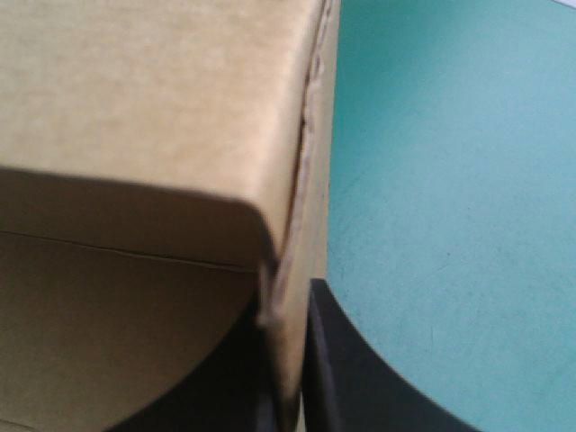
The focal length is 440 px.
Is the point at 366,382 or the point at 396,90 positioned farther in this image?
the point at 396,90

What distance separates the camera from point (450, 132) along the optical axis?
34.3cm

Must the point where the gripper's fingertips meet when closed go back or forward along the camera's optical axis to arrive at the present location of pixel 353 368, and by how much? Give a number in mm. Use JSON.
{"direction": "back", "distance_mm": 45}

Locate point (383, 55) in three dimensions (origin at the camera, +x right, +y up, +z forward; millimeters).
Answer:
(85, 122, 390)

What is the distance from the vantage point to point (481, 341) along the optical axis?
26.0 centimetres

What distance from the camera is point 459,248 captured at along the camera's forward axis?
0.953 feet

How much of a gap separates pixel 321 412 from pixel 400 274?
0.224m

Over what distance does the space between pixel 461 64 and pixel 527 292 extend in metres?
0.205

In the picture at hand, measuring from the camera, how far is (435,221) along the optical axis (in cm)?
30.1

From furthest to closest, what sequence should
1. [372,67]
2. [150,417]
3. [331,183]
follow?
[372,67] → [331,183] → [150,417]

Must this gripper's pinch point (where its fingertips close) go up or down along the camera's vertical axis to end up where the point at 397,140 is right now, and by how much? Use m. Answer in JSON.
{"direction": "up", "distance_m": 0.073}

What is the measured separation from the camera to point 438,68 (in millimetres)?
382

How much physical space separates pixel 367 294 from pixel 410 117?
153 millimetres

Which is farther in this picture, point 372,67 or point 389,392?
point 372,67

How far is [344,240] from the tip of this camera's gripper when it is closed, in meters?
0.173

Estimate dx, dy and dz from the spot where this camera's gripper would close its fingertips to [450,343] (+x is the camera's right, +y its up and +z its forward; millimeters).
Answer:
(93, -53, 136)

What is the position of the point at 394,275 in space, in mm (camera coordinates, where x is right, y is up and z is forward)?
(68, -51, 280)

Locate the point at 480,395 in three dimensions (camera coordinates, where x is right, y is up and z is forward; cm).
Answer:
(10.5, -10.9, 24.5)

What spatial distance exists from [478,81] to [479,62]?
0.024 m

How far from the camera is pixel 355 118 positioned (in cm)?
34.9

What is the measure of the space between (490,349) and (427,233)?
7.8 cm

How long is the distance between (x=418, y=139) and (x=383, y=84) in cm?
6.2

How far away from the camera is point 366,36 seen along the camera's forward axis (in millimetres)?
402

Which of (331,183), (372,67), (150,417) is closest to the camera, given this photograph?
(150,417)

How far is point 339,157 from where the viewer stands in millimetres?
328

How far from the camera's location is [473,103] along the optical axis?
14.22 inches

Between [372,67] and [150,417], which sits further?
[372,67]
